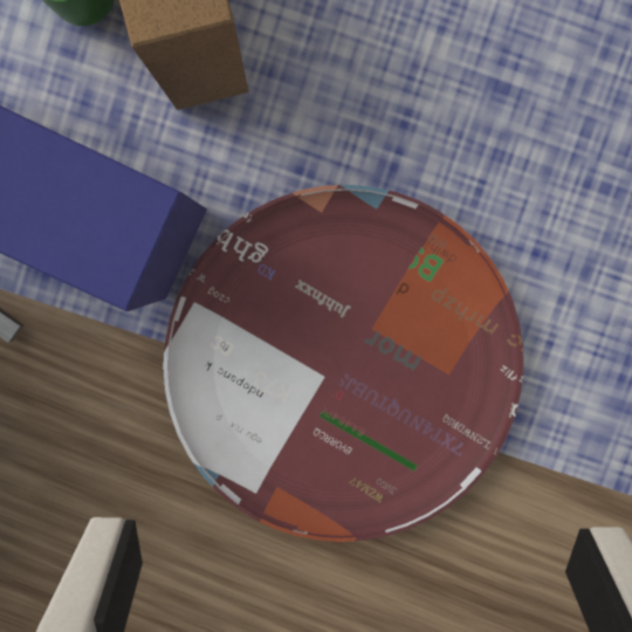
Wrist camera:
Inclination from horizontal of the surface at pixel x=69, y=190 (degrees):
0
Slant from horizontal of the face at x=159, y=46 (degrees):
89
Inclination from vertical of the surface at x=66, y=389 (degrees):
90
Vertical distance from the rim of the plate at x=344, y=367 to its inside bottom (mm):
9
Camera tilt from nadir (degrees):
6
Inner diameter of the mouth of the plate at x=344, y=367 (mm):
151
